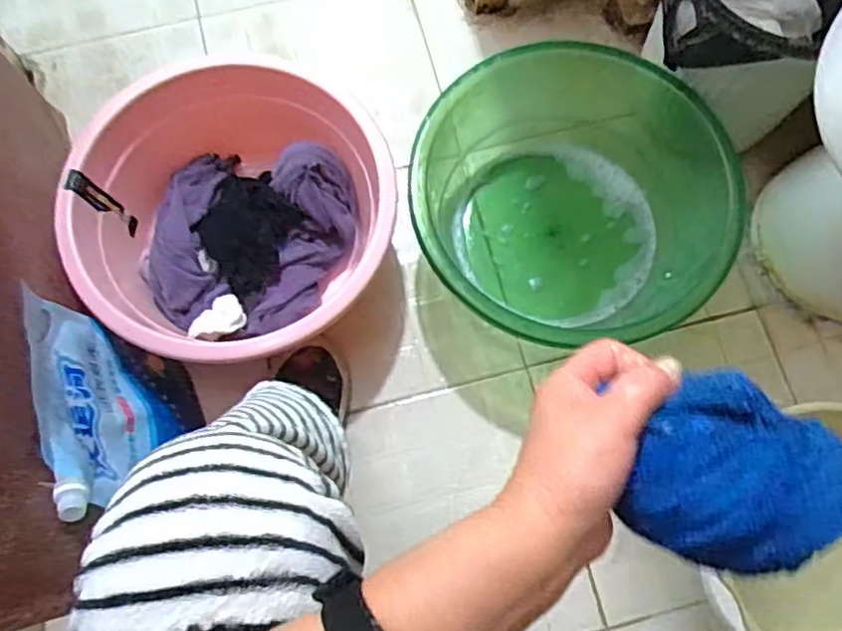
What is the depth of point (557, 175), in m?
0.737
